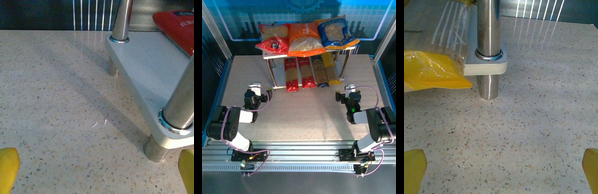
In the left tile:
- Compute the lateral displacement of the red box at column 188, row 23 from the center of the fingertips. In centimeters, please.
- Roughly 13.5 centimeters to the right.
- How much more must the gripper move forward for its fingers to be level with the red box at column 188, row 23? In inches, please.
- 7.8 inches ahead.
